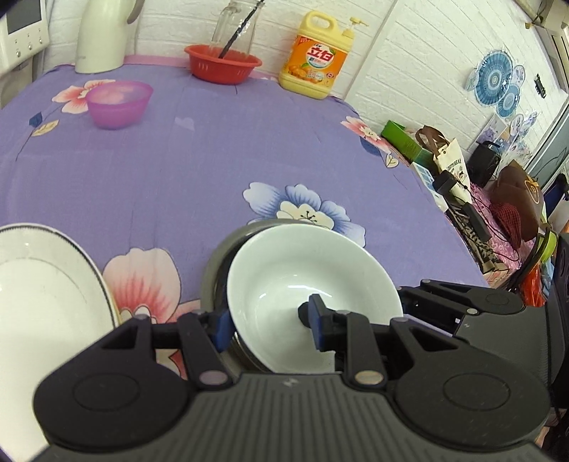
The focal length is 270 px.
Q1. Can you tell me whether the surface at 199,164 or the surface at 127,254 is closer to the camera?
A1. the surface at 127,254

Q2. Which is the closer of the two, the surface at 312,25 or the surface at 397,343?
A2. the surface at 397,343

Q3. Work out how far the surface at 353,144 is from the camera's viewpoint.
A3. 491 mm

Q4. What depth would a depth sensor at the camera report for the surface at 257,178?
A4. 309 mm

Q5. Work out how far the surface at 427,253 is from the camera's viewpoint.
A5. 340 mm

